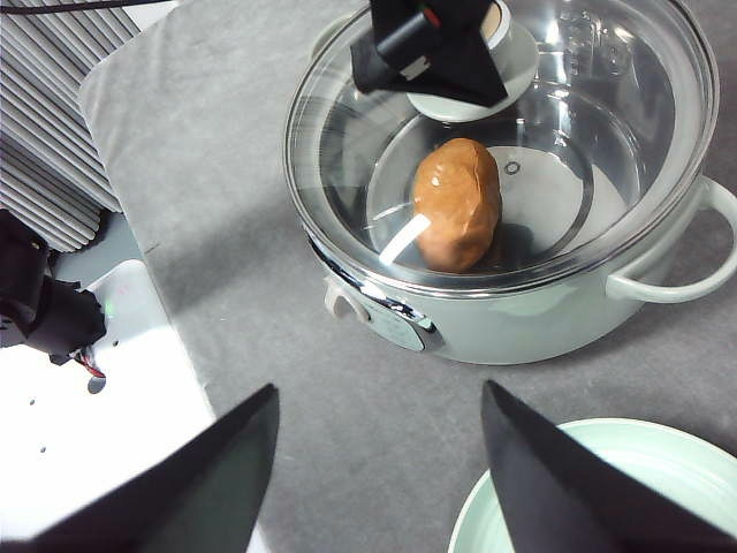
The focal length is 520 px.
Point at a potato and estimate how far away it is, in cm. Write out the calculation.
Location: (456, 179)
Edge pixels: (413, 205), (500, 205)
Size in the image = 500 - 413 = 87 px
True size ≈ 5.8 cm
Distance = focal length · true size / size in the image = 520 · 5.8 / 87 = 34.7 cm
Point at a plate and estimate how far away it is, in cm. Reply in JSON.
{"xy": [669, 460], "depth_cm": 30.8}
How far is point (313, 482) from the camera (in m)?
0.377
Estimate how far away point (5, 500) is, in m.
0.442
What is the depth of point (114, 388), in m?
0.457
